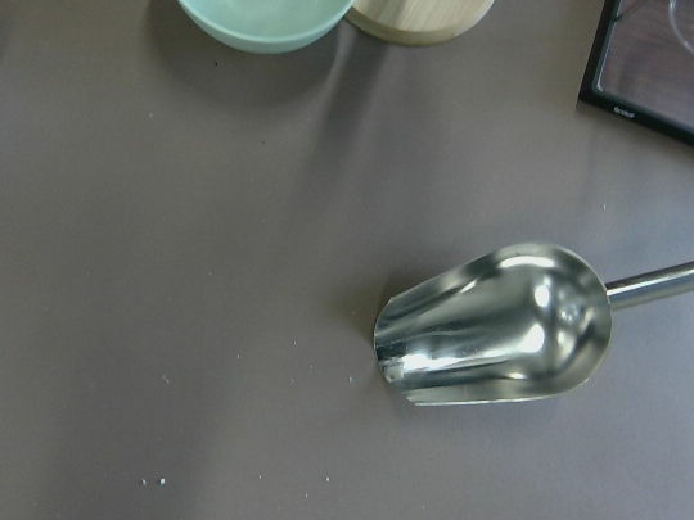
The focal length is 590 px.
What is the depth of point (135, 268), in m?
0.387
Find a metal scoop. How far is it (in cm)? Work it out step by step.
Pixel: (510, 326)
Edge pixels: (553, 245), (562, 391)
Size in pixels = √((562 − 553)² + (391 − 245)²) = 146 px
Actual size ≈ 9.3 cm
Depth = focal length × actual size ÷ size in pixels = 590 × 9.3 ÷ 146 = 37.6 cm
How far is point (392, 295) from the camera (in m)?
0.408
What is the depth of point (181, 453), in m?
0.371
